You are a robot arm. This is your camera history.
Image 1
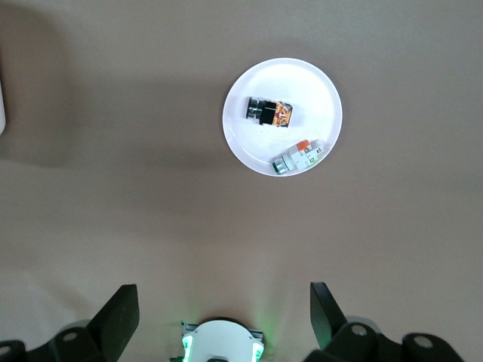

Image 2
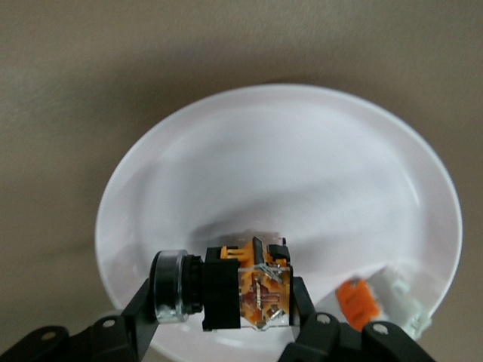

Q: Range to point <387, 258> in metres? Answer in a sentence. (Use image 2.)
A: The camera is separated from point <387, 258> by 0.166 m.
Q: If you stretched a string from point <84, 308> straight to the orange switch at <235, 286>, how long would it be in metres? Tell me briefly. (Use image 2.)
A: Straight-line distance, point <84, 308> to the orange switch at <235, 286>: 0.125 m.
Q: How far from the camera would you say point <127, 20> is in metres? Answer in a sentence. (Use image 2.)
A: Point <127, 20> sits 0.125 m from the camera.
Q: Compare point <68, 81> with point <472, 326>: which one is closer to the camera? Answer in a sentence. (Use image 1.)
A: Looking at point <68, 81> and point <472, 326>, the camera sits closer to point <68, 81>.
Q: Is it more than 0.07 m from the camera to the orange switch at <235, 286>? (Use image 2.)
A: Yes
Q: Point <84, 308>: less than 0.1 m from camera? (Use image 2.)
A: No
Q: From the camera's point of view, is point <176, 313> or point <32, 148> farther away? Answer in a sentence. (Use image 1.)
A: Of point <32, 148> and point <176, 313>, the one farther from the camera is point <176, 313>.
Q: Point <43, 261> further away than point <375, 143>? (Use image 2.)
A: Yes
